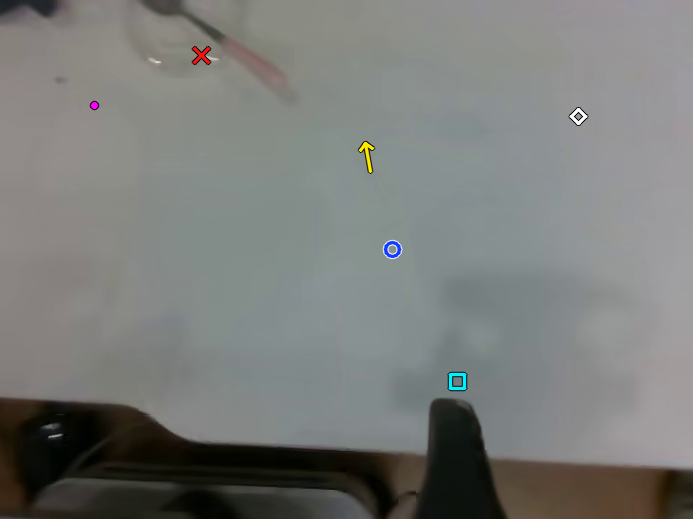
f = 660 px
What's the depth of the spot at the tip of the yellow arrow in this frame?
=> The range from the camera to the spot at the tip of the yellow arrow is 47.5 cm.
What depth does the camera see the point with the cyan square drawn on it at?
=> The point with the cyan square drawn on it is at a depth of 46.7 cm.
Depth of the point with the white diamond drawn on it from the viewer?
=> Along the camera's viewing axis, the point with the white diamond drawn on it is 46.3 cm out.
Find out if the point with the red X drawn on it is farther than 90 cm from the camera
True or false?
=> False
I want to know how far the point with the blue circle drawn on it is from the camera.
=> The picture puts the point with the blue circle drawn on it at a depth of 47.2 cm.
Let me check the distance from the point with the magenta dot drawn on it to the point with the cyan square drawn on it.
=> The direct distance between the point with the magenta dot drawn on it and the point with the cyan square drawn on it works out to 33.3 cm.
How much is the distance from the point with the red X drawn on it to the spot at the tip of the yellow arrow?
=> The distance from the point with the red X drawn on it to the spot at the tip of the yellow arrow is 13.6 cm.
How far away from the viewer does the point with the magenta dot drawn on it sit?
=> As far as I can tell, the point with the magenta dot drawn on it is 49.1 cm from the camera.
